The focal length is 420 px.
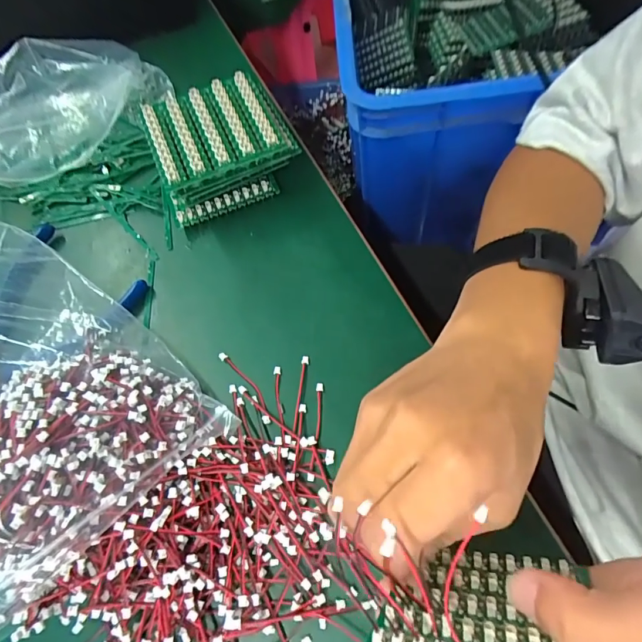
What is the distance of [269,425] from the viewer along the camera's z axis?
262 mm

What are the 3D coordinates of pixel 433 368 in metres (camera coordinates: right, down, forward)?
(0.050, 0.021, 0.189)

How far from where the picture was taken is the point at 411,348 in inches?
10.82

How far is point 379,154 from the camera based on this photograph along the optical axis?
0.485m

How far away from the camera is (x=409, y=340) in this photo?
0.912 ft

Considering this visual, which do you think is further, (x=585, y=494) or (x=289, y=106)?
(x=289, y=106)

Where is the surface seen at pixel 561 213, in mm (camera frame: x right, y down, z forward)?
(185, -83, 326)

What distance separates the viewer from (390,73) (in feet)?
1.977

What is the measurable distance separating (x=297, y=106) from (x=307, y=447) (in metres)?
0.870

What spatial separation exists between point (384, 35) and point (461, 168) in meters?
0.274

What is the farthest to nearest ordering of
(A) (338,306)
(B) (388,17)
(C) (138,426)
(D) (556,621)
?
(B) (388,17), (A) (338,306), (C) (138,426), (D) (556,621)

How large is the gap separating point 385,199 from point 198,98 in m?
0.296

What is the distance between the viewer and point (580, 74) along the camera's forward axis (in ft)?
0.890

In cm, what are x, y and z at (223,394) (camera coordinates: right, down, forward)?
(-6.3, 4.8, 27.5)

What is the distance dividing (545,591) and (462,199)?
481 mm

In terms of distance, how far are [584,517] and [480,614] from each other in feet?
0.709

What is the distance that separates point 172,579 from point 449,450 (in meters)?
0.160

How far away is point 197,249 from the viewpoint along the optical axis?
0.321 m

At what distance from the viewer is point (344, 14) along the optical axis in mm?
474

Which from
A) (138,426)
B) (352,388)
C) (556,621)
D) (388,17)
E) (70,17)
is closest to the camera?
(556,621)

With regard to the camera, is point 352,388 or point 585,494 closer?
point 352,388

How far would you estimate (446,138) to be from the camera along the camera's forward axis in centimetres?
46.4

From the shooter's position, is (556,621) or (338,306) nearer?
(556,621)
